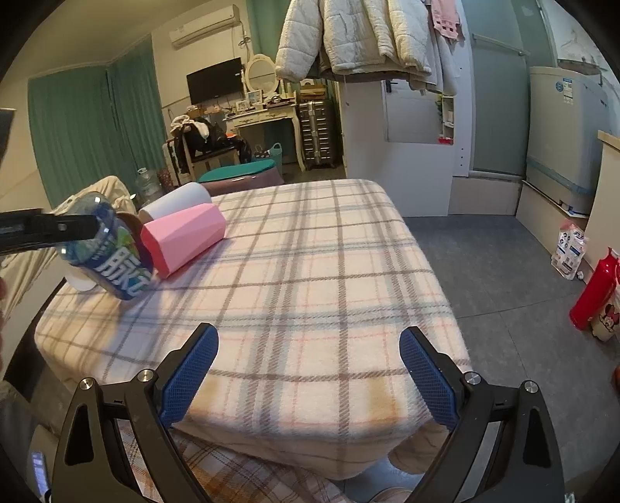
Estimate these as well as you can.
Along the optical axis, what's the offset from the point at (282, 411) to the point at (441, 141)? Answer: 1.0 m
Would you say the point at (447, 215) or the point at (180, 89) is farther from the camera? Answer: the point at (180, 89)
Compute the depth of the point at (254, 117) in camera coordinates. Answer: 2.0 m
